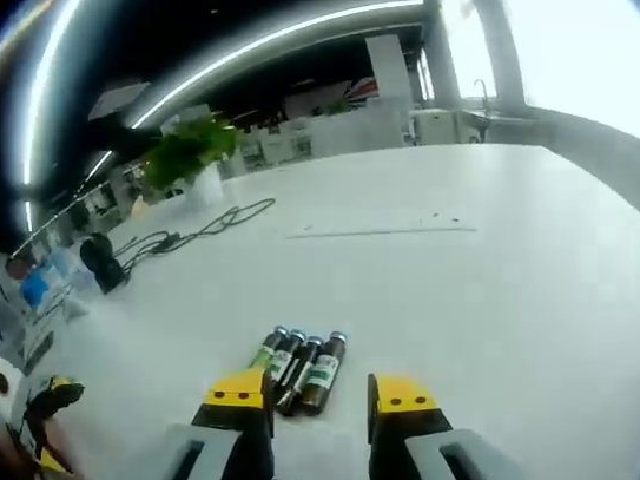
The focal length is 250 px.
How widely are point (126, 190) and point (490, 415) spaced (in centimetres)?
581.3

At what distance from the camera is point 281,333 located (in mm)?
204

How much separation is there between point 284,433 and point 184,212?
86.3cm

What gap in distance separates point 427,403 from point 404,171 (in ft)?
1.873

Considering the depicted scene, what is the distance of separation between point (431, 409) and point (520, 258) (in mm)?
243

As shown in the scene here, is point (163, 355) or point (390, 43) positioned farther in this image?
point (390, 43)

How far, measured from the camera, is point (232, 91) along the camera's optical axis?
401.2 centimetres

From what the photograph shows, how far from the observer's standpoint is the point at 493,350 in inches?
5.69

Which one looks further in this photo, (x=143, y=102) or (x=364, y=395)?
(x=143, y=102)

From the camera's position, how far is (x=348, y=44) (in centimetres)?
345.0

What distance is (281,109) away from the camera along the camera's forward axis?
4162mm

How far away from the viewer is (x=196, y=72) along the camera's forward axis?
3113 mm

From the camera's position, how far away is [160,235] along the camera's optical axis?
2.146ft

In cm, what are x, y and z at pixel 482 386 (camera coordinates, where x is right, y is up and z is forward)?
(11.3, -10.1, 12.5)

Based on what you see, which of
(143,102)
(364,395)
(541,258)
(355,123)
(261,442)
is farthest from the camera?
(143,102)

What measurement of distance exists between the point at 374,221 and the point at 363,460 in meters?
0.322

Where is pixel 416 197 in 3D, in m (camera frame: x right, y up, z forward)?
(0.172, 0.077, 0.419)

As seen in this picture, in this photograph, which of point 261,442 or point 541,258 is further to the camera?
point 541,258

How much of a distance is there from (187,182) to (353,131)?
2.532 ft

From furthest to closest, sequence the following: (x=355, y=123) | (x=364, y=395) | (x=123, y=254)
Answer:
(x=355, y=123) → (x=123, y=254) → (x=364, y=395)

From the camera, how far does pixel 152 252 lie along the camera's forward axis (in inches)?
20.85

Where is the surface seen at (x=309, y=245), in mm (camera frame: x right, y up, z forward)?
(-15, -9, 361)

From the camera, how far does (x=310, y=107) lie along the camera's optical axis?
4.100 m
